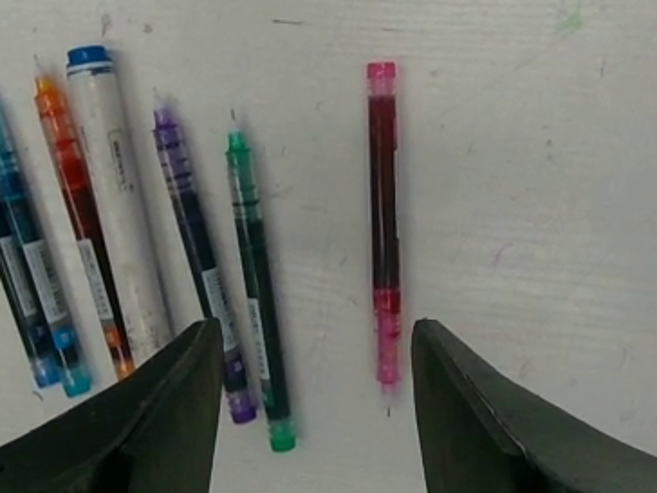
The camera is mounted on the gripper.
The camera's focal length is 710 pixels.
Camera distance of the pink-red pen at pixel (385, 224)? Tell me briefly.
Looking through the camera, the pink-red pen at pixel (385, 224) is about 9.5 in away.
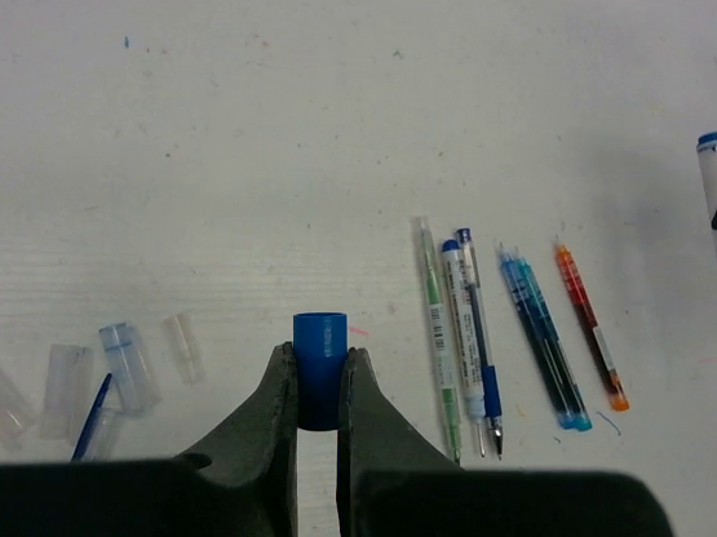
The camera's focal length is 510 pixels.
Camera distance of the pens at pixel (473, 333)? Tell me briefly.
Looking through the camera, the pens at pixel (473, 333) is about 11.4 in away.
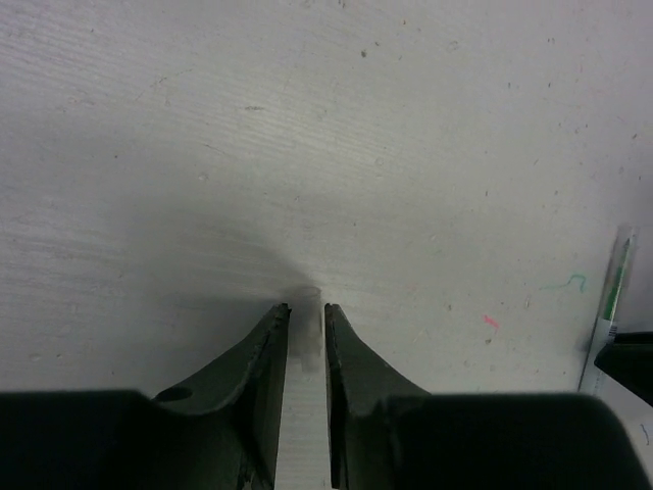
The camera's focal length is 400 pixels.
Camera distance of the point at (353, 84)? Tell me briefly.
Looking through the camera, the point at (353, 84) is about 5.7 in away.
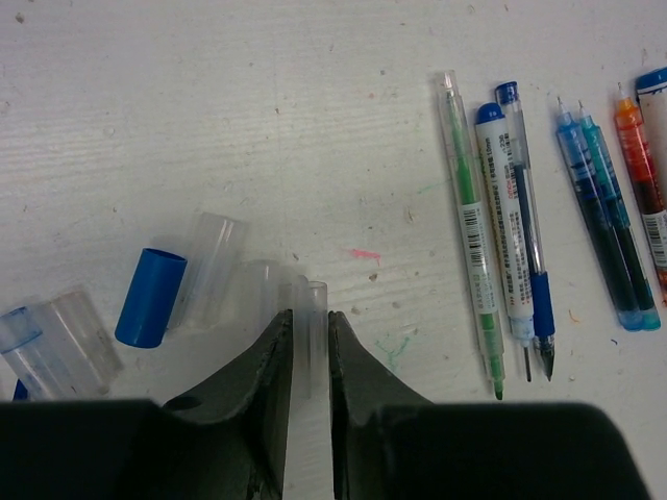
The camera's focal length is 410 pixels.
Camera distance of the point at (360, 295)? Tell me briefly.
Looking through the camera, the point at (360, 295) is about 6.5 in away.
